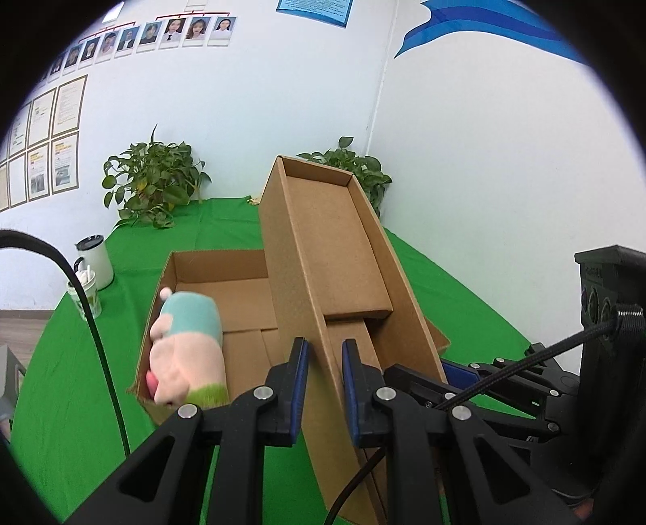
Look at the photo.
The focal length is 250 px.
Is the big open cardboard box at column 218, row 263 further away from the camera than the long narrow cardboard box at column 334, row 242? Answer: yes
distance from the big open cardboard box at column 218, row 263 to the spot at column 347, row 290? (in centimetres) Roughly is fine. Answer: Roughly 43 cm in a straight line.
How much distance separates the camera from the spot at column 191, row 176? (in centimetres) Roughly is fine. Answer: Looks like 97 cm.
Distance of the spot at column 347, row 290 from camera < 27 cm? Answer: yes
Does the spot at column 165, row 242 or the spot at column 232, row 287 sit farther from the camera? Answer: The farther one is the spot at column 165, row 242.
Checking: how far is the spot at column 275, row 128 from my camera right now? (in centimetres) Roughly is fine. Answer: Its depth is about 113 cm.
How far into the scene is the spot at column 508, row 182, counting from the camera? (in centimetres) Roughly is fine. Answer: I'd say 59 cm.
